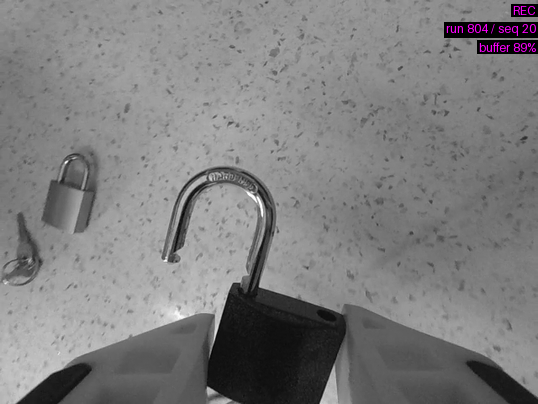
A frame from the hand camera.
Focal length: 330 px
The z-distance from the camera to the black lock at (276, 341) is 8 centimetres.
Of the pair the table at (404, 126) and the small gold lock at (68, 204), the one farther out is the small gold lock.
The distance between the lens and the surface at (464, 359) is 6 centimetres.
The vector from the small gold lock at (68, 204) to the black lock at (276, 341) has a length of 15 centimetres.
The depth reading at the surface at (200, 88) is 17 centimetres.
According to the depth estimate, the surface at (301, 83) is 15 centimetres from the camera.
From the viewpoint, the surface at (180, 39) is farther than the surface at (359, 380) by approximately 10 centimetres.
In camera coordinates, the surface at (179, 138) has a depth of 17 centimetres.
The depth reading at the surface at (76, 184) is 19 centimetres.
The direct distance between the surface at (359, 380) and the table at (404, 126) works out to 11 centimetres.
